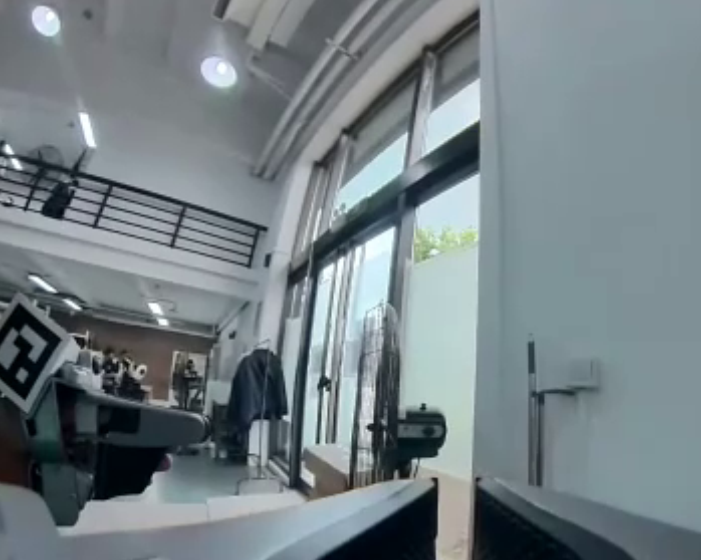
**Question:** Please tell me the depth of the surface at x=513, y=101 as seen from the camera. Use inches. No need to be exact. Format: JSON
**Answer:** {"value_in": 44}

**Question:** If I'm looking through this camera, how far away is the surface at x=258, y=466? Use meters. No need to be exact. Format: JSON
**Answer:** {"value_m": 3.39}

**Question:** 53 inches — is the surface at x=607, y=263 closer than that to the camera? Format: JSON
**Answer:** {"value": true}

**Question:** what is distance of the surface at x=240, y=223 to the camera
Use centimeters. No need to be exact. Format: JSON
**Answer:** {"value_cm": 528}

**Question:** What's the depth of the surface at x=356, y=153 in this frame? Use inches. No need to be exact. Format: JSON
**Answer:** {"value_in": 145}

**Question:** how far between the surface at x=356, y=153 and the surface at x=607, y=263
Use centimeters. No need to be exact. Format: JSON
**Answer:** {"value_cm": 345}

